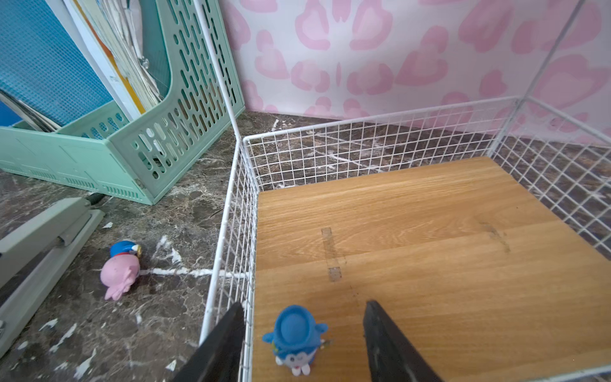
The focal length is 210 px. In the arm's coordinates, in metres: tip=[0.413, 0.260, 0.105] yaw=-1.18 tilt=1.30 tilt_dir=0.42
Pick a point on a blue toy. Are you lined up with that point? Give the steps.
Blue toy: pixel (296, 338)
Where the gripper would land if lowered vertically: (310, 339)
Error right in the image ≈ -0.007 m
Error up in the image ≈ 0.001 m
Image right, in the arm's axes = (cos(yaw), sin(yaw)) = (cos(-1.18), sin(-1.18)) = (0.381, -0.925)
Image up, in the arm's axes = (-sin(yaw), cos(yaw)) = (0.925, 0.381)
Move = error right · image right + error up · image up = -0.007 · (0.381, -0.925) + 0.001 · (0.925, 0.381) = (-0.002, 0.007) m
Target = tip + move = (0.413, 0.260) + (-0.002, 0.007) = (0.411, 0.267) m
Length of the move = √((-0.002)² + 0.007²) = 0.007 m
Lined up (within 0.02 m)? 0.007 < 0.02, so yes
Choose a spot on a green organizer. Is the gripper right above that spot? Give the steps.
Green organizer: pixel (139, 165)
Where the gripper would land if lowered vertically: (310, 339)
Error right in the image ≈ -0.198 m
Error up in the image ≈ 0.167 m
Image right, in the arm's axes = (cos(yaw), sin(yaw)) = (cos(-1.18), sin(-1.18)) = (0.381, -0.925)
Image up, in the arm's axes = (-sin(yaw), cos(yaw)) = (0.925, 0.381)
Move = error right · image right + error up · image up = -0.198 · (0.381, -0.925) + 0.167 · (0.925, 0.381) = (0.079, 0.247) m
Target = tip + move = (0.413, 0.260) + (0.079, 0.247) = (0.492, 0.507) m
Length of the move = √(0.079² + 0.247²) = 0.259 m
Lined up (within 0.02 m)? 0.259 ≥ 0.02, so no
